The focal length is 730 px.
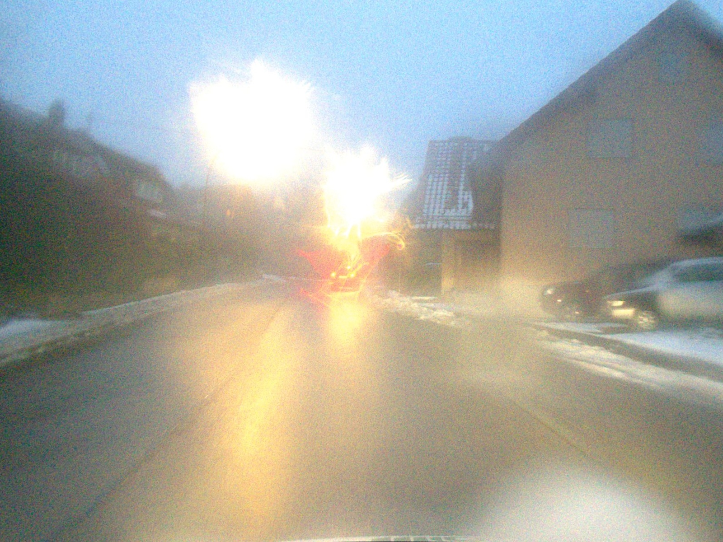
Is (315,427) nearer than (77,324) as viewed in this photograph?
Yes

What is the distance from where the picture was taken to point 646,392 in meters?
9.41

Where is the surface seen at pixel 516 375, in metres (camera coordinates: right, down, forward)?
(2.32, 1.49, 10.84)

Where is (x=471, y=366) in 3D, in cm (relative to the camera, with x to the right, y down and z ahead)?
(179, 148, 1172)

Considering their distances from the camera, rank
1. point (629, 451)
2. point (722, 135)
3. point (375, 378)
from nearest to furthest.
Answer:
point (629, 451) → point (375, 378) → point (722, 135)

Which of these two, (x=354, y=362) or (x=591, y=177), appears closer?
(x=354, y=362)

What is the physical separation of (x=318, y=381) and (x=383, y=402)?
198 cm

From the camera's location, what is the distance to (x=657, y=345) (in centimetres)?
1399

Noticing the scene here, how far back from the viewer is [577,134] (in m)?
22.9

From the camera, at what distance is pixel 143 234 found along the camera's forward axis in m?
26.1

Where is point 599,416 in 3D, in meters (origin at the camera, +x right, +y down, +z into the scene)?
(2.56, 1.49, 7.75)

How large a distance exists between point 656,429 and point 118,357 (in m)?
8.86

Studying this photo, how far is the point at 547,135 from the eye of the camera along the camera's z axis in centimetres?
2310

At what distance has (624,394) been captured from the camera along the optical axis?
9187mm

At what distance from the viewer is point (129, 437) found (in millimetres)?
6793

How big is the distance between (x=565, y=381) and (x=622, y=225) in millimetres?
13494

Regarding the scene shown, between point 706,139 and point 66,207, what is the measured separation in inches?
729

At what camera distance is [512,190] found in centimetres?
2318

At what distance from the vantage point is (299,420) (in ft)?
24.8

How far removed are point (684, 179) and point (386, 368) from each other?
49.1ft

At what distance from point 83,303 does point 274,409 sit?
13983 mm

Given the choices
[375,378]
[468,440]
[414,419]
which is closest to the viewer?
[468,440]

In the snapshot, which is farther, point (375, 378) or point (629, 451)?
point (375, 378)
